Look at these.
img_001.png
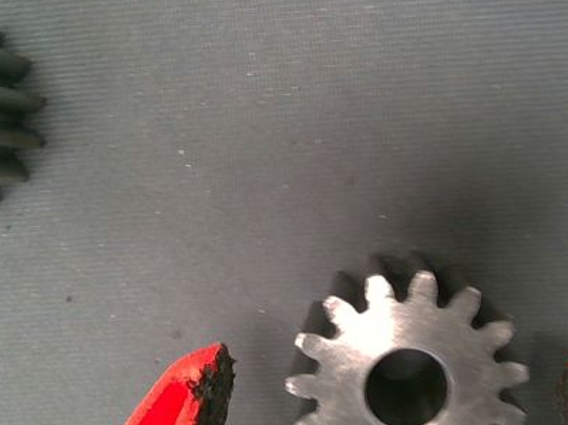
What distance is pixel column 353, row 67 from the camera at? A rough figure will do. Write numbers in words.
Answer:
One hundred twelve millimetres.
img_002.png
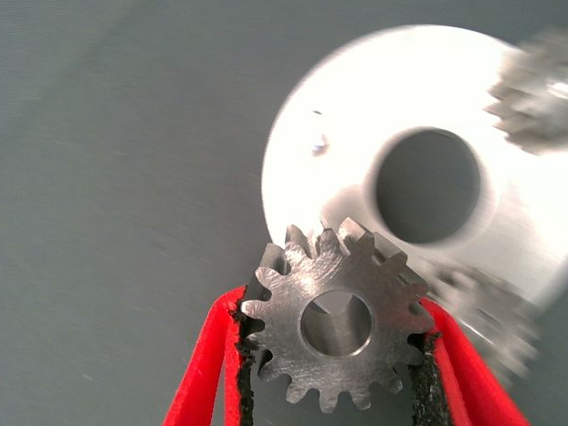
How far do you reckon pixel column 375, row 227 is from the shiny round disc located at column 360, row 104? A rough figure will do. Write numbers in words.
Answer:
Fifty-two millimetres.
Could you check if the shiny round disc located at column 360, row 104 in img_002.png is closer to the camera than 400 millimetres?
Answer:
Yes.
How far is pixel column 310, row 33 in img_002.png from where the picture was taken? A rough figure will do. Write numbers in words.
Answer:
One hundred fifty-four millimetres.
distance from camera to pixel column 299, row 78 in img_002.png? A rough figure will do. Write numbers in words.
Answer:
One hundred fifty-five millimetres.
